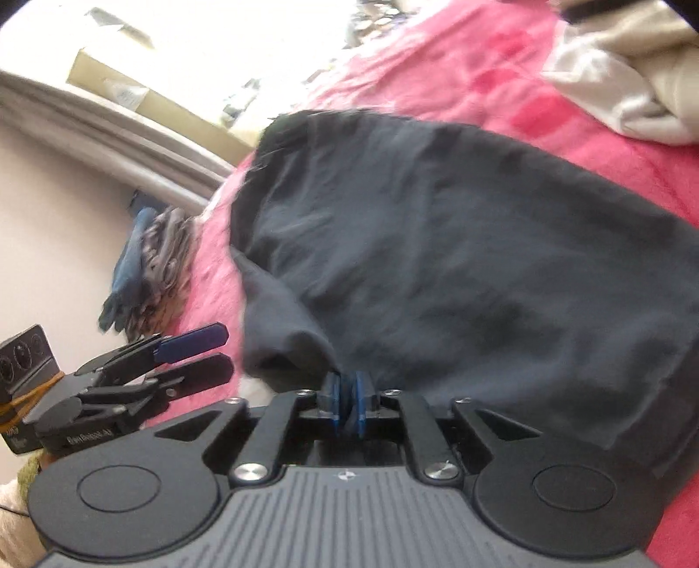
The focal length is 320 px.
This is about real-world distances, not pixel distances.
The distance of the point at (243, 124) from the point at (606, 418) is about 231.6 cm.
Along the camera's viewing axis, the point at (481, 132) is 16.7 cm out.
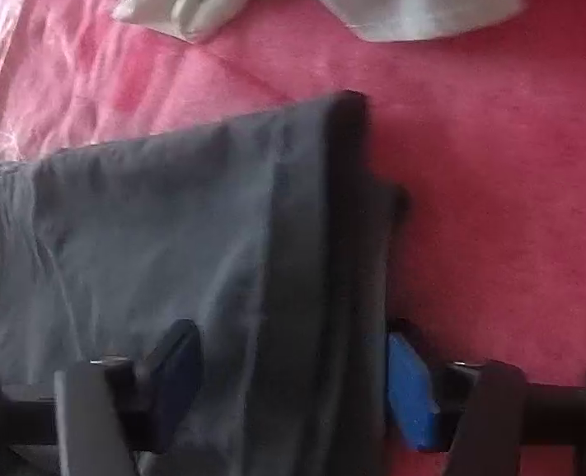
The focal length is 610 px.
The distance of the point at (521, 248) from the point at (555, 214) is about 1.2 cm.
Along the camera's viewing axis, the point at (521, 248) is 14.0 cm out.
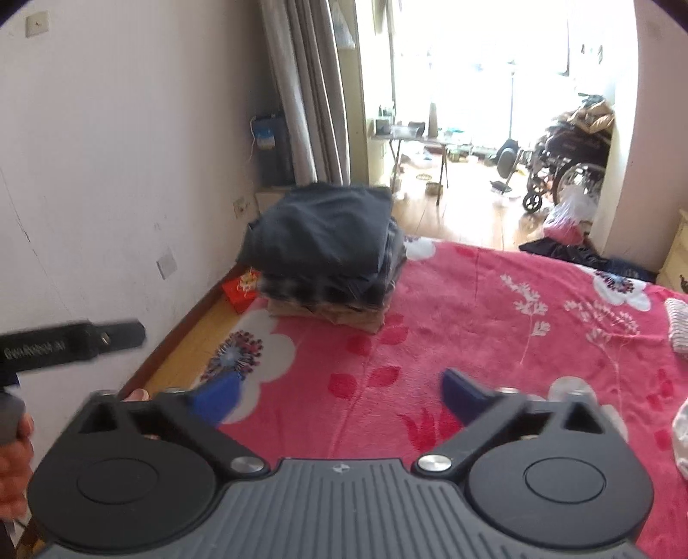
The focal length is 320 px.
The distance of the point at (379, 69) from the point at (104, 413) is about 241.3 cm.
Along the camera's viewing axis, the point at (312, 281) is 53.1 cm out.
